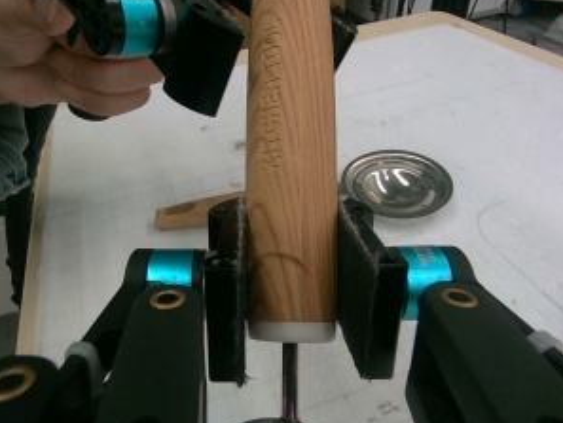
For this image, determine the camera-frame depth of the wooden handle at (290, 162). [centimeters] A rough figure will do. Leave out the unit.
8
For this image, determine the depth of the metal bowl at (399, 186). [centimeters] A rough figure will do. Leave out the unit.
29
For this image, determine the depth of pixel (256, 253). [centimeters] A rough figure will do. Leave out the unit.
8
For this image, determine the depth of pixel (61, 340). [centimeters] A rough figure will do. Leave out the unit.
22
